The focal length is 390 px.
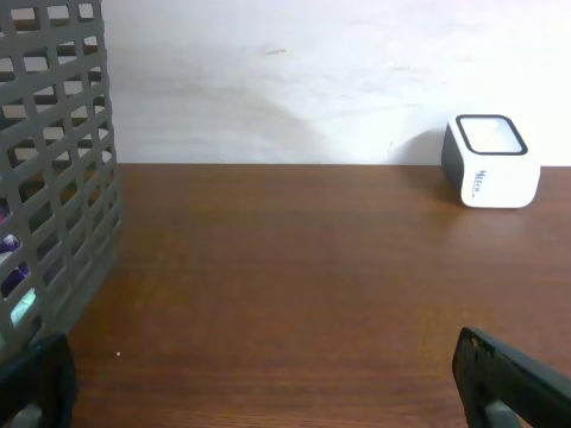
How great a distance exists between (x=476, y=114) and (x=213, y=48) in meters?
0.383

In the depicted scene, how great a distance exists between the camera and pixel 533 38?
0.534m

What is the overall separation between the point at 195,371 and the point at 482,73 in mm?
544

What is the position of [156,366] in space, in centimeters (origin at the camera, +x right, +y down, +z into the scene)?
(-9.9, 11.7, 29.0)

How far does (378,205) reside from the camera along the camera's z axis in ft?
1.681

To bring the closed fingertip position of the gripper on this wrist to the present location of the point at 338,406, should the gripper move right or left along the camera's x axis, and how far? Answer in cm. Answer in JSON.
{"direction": "right", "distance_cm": 4.2}

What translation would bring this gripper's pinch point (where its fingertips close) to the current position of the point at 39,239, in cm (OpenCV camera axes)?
(-15.6, -1.7, 15.0)

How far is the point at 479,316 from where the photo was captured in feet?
1.117

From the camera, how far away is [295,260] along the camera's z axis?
1.333 feet

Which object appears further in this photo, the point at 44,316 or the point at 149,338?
the point at 149,338

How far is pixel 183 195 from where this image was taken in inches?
20.91

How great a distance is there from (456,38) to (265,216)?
360mm

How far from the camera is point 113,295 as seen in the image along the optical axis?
357 millimetres

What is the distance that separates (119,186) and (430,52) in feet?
1.479

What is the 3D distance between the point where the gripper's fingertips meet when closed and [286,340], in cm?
23.0

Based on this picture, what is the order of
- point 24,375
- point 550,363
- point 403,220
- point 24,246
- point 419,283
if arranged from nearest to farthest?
point 24,375
point 24,246
point 550,363
point 419,283
point 403,220

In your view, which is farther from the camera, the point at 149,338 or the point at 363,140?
the point at 363,140

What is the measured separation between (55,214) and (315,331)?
0.219 meters

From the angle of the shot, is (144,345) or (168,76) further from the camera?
(168,76)

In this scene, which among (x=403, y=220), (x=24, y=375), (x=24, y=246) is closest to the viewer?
(x=24, y=375)

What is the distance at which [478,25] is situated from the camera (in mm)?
529

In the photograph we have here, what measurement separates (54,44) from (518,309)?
419 mm

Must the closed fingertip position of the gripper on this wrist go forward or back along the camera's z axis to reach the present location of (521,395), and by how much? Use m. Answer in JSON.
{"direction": "back", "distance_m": 0.021}

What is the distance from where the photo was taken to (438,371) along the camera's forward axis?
0.291 meters

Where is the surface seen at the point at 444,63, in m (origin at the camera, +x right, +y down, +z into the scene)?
(0.223, -0.212, 0.554)

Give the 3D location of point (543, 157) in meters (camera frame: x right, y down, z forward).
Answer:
(0.401, -0.088, 0.618)

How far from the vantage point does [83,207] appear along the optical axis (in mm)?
301
